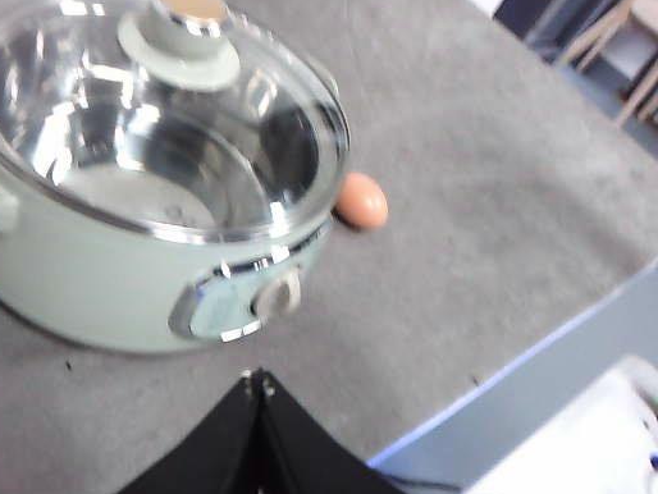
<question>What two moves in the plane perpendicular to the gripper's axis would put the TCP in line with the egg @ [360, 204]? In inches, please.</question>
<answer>The sideways and vertical offset from the gripper's axis to the egg @ [360, 204] is 3.7 inches to the right and 2.2 inches down.</answer>
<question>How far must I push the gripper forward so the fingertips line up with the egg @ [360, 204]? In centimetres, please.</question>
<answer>41.0 centimetres from the fingertips.</answer>
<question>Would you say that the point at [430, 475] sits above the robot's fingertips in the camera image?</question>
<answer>No.</answer>
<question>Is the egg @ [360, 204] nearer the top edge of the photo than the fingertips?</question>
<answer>Yes.</answer>
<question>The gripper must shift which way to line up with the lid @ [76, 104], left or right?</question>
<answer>Left, judging by the image.</answer>
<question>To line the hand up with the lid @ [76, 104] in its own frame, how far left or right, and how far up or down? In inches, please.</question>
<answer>The gripper should go 5.1 inches to the left and 1.6 inches up.</answer>
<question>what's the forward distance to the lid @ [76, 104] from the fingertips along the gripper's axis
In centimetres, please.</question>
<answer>The lid @ [76, 104] is 31.4 centimetres ahead.</answer>
